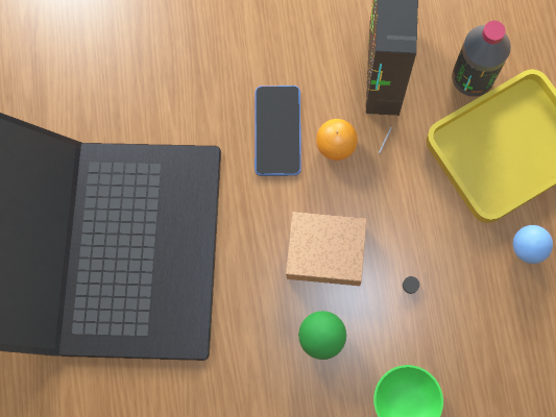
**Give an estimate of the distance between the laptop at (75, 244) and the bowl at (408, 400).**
54.3 centimetres

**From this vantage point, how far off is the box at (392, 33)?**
102.9 centimetres

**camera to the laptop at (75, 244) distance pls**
119.9 centimetres

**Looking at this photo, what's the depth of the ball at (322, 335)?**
109.1 centimetres

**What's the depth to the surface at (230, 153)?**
123.6 centimetres

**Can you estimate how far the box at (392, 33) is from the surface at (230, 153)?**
33.7 centimetres

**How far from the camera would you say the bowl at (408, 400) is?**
112.6 centimetres

